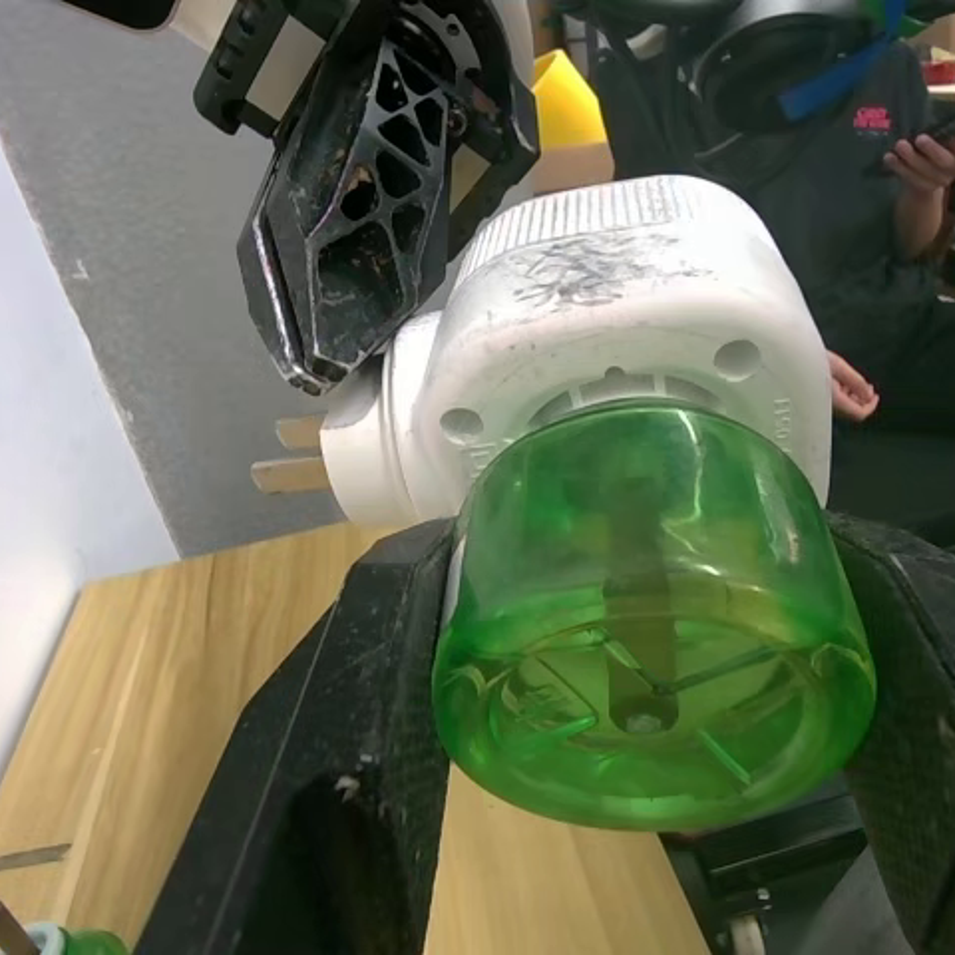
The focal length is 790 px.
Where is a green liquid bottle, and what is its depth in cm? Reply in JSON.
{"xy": [653, 665], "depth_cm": 7.0}
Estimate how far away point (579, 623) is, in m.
0.067
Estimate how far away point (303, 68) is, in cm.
13.6
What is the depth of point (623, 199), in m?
0.101
